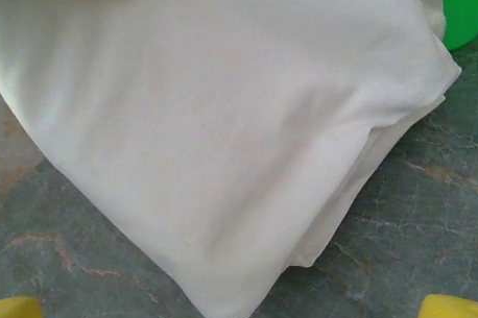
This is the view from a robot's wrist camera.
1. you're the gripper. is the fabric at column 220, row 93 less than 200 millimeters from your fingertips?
yes
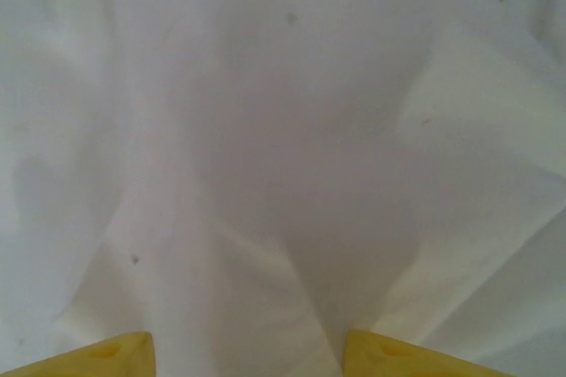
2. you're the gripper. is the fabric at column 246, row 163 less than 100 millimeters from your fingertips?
yes
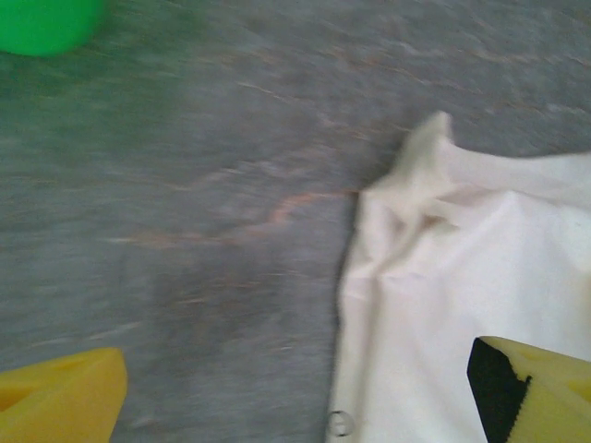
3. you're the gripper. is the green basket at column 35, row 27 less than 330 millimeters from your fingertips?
yes
